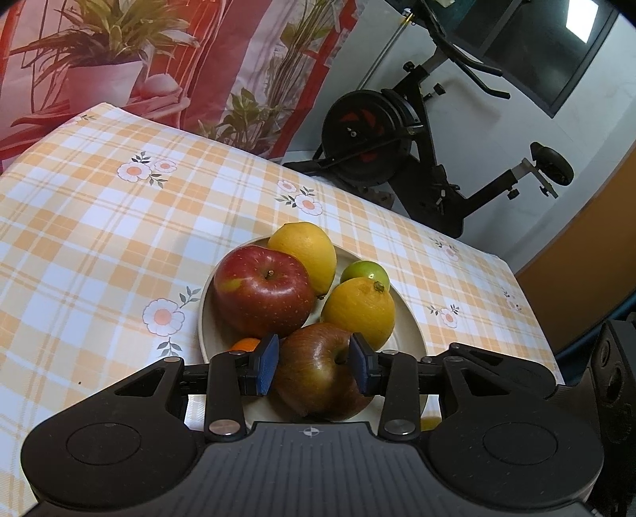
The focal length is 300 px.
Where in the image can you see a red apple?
[262,294]

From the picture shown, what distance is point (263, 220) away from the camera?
310 millimetres

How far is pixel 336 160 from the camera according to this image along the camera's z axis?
1.409m

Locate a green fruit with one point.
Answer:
[366, 273]

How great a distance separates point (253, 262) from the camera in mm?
183

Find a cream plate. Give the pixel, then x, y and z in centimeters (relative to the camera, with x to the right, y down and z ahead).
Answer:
[410,330], at (9.4, 5.8, 26.8)

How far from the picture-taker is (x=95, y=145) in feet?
0.864

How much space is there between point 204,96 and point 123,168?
0.394 m

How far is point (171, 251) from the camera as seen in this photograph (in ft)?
0.759

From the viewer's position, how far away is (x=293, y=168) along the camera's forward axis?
1.371m

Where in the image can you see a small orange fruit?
(247, 344)

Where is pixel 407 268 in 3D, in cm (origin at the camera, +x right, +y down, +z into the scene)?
(12.5, -0.1, 37.5)

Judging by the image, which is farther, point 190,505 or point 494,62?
point 494,62

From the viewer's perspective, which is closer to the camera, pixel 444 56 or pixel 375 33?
pixel 444 56

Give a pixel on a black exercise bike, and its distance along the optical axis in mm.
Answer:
[398,131], 1132 mm

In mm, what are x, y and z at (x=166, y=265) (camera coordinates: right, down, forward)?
(-117, -4, 221)

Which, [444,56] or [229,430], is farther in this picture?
[444,56]

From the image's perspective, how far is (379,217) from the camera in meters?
0.433

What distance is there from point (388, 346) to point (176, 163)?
0.993 ft

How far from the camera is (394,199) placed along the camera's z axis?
1454 millimetres

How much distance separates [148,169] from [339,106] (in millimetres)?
1264

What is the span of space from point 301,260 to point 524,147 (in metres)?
1.395
